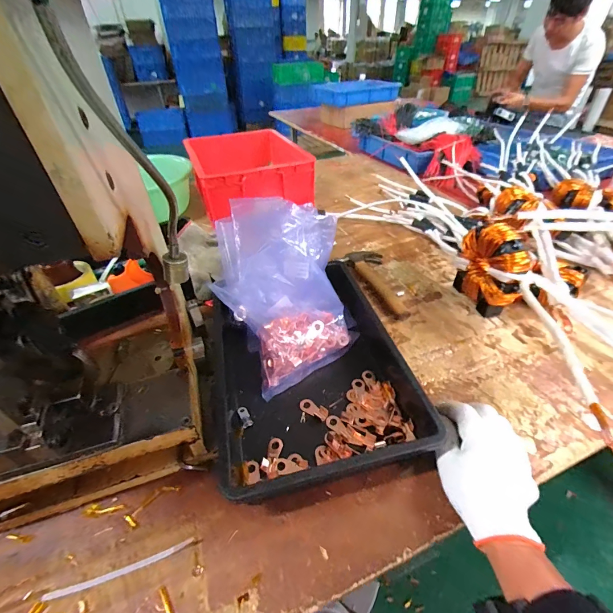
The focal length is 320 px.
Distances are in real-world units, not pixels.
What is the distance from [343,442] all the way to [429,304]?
13.04 inches

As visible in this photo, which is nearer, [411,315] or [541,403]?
[541,403]

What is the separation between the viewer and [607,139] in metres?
1.55

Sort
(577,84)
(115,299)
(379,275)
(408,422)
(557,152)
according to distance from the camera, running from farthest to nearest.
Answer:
1. (577,84)
2. (557,152)
3. (379,275)
4. (115,299)
5. (408,422)

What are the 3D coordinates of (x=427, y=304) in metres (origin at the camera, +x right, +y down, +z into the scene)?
(0.230, -0.004, 0.614)

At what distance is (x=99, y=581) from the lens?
31.4 centimetres

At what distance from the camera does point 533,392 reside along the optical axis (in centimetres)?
45.8

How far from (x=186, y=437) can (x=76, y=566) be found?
0.15 m

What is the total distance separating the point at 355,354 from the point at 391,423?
12.9cm

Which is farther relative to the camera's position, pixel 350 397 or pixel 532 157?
pixel 532 157

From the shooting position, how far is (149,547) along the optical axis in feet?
1.10

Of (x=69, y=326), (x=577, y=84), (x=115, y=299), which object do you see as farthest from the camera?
(x=577, y=84)

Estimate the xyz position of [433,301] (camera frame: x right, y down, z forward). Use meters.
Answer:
(0.244, -0.010, 0.621)

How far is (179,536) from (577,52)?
2.76 metres

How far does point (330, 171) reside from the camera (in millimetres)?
1213

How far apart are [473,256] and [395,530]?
448mm

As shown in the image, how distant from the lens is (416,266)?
0.71m

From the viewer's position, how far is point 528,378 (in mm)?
477

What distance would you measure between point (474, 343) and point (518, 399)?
108mm

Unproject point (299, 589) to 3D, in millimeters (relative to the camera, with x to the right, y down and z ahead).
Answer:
(-7, 269, 307)

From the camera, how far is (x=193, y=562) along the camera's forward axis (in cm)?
32.3

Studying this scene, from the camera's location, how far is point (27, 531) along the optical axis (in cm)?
34.7

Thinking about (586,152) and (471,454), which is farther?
(586,152)
